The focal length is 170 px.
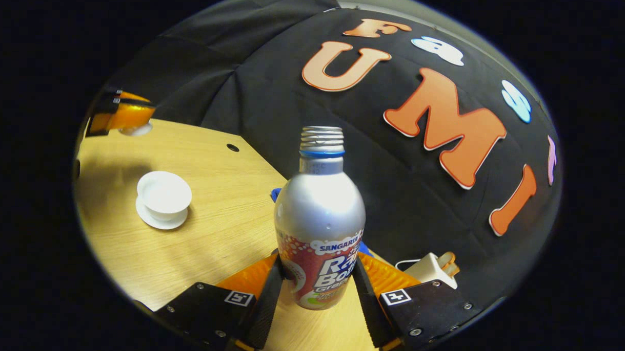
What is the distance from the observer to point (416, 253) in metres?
0.38

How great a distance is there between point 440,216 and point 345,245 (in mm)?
444

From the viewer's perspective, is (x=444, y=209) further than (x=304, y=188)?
Yes

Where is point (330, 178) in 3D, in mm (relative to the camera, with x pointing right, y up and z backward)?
(9, -2, -85)

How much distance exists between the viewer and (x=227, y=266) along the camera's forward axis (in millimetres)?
179

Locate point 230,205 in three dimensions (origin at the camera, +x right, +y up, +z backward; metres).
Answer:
(-0.171, -0.069, -0.309)

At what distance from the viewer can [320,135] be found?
3.31 inches

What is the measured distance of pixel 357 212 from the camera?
3.29 inches

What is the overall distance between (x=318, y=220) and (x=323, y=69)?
597 mm

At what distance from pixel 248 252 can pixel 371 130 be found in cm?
44.9

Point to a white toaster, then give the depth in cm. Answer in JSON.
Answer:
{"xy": [431, 268], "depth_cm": 25.4}

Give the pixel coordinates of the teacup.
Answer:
(164,190)

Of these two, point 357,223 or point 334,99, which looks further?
point 334,99

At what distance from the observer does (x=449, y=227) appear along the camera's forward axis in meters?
0.33

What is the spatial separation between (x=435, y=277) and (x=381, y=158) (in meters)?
0.38

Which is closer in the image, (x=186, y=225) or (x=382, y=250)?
(x=186, y=225)

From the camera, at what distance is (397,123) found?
399mm

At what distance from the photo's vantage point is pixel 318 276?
0.282 feet

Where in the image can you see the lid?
(135,130)

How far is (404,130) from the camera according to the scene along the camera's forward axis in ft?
1.28

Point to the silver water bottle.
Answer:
(319, 209)
